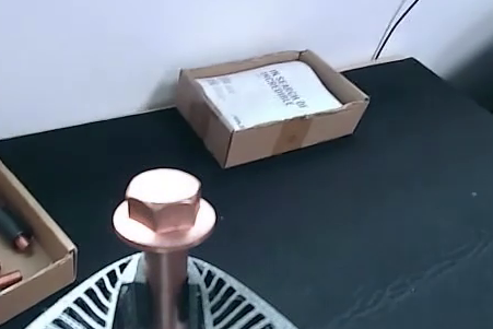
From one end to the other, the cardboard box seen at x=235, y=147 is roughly 197 mm.
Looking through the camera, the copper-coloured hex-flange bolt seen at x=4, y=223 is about 402 mm away.
